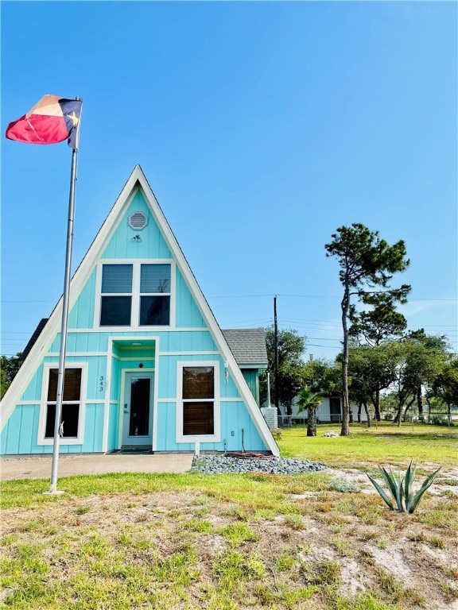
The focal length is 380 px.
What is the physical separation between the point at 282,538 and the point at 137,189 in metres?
9.50

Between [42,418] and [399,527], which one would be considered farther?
[42,418]

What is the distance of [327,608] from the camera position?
9.09ft

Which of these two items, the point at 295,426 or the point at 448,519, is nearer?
the point at 448,519

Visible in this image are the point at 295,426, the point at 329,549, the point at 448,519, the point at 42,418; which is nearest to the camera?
the point at 329,549

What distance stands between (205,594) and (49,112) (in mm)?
7902

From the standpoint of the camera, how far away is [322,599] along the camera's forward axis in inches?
113

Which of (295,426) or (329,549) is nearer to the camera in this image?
(329,549)

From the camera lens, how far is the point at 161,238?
1058 centimetres

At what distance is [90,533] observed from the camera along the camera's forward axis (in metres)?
3.90

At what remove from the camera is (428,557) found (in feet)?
11.4

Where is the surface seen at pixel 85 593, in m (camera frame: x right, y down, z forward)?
(-1.10, 2.21, 2.92)

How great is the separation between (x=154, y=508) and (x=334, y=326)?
40901 millimetres

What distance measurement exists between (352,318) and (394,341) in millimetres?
6490

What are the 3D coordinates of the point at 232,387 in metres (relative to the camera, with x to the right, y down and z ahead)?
(0.09, 2.11, 9.80)

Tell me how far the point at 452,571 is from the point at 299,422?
42.1 metres

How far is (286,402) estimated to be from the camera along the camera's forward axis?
4475 centimetres

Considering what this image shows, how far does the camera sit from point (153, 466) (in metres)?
7.75

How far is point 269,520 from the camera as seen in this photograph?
4.30m

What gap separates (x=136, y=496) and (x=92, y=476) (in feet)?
6.49

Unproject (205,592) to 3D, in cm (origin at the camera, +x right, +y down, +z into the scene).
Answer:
(-18, 223, 297)

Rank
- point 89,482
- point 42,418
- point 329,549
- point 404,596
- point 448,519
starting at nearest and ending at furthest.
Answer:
point 404,596, point 329,549, point 448,519, point 89,482, point 42,418

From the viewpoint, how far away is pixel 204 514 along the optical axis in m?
4.44
